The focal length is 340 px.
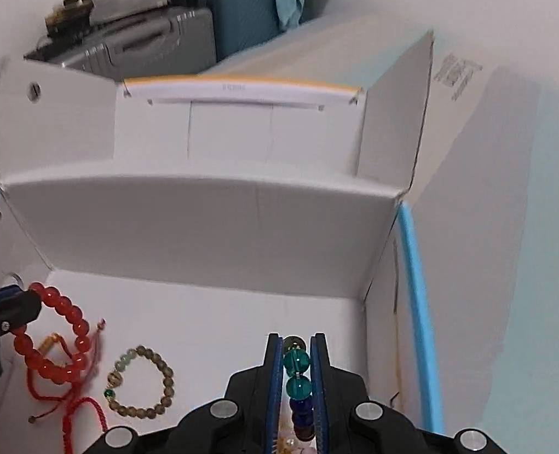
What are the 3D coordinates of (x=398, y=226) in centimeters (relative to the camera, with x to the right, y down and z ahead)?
(7.3, -0.1, 19.7)

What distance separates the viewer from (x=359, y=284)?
0.268m

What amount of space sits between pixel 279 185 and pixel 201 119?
0.266 meters

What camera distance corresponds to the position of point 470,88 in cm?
67.3

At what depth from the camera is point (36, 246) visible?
0.908 ft

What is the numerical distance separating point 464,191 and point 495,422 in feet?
1.006

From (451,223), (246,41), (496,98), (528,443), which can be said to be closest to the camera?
(528,443)

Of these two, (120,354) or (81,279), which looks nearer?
(120,354)

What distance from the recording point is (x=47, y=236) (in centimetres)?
26.5

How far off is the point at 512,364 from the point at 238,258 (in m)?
0.261

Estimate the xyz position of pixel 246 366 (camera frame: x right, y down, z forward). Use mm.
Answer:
(-26, 107, 242)

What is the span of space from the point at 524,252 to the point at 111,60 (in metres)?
0.787

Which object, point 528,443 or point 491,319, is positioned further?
point 491,319

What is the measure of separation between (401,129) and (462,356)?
0.638 ft

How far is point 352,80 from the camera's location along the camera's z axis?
65.7 centimetres

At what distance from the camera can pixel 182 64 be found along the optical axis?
74.5cm

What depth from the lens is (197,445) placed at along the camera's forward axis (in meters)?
0.058

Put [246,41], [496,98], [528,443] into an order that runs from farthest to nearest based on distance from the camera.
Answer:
[246,41], [496,98], [528,443]

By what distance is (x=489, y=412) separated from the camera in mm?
202

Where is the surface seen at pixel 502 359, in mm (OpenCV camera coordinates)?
(200, 114, 236)

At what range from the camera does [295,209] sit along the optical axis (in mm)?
220

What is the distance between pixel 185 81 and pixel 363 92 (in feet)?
0.769

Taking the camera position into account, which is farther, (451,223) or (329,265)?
(451,223)
